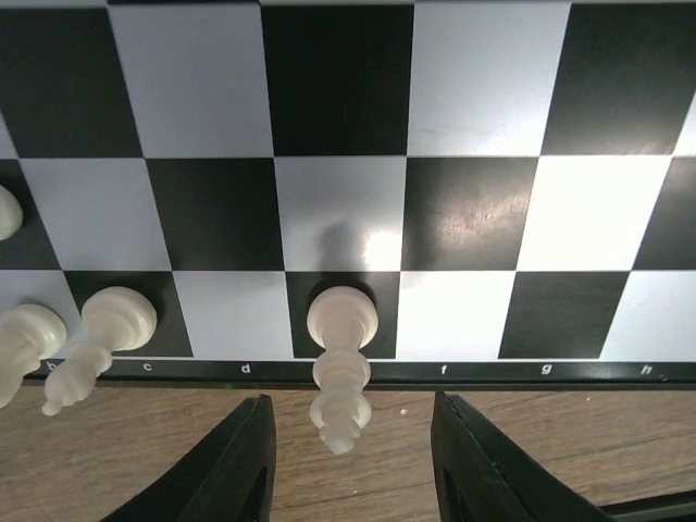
is the board @ x=474, y=163 on the gripper's right side -> Yep.
Project the fingertip-to-board @ x=474, y=163 vector onto the approach axis: how long is it (inches)? Reply in plain English. -> Around 1.2 inches forward.
